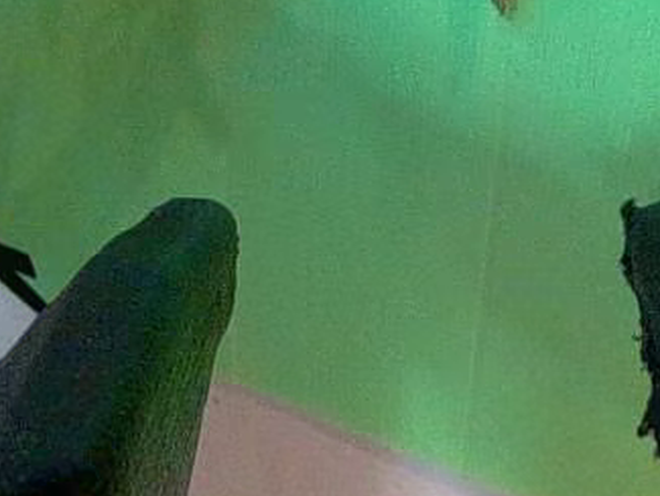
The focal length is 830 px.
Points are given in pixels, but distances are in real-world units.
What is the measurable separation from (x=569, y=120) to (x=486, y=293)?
8.2 cm

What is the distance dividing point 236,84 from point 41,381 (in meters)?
0.265

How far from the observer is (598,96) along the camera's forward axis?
0.833ft

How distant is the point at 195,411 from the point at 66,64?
30.6 centimetres

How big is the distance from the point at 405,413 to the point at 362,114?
0.145m

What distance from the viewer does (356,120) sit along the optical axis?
12.00 inches

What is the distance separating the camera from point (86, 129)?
1.246 ft

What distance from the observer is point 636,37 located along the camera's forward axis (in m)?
0.238

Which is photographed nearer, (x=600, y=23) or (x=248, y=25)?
(x=600, y=23)

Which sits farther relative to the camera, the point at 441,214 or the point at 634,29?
the point at 441,214

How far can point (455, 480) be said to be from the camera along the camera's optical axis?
0.386 metres

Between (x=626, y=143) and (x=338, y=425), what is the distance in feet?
0.691

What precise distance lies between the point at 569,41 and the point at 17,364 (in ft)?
0.711

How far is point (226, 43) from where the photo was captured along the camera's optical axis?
0.315 meters

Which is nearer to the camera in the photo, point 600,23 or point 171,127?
point 600,23

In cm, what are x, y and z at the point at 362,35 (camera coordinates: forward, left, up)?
(28.4, -1.1, 7.5)

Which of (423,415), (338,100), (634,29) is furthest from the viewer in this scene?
(423,415)

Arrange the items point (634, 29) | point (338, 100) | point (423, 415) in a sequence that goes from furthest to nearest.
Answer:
point (423, 415) → point (338, 100) → point (634, 29)

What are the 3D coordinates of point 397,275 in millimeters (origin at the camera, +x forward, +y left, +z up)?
(336, -27, -11)

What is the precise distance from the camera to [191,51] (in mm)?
325

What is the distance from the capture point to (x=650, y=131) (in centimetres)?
25.2

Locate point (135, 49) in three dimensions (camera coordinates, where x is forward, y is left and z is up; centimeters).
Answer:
(34.0, 8.1, 8.2)

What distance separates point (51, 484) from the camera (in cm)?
6.2
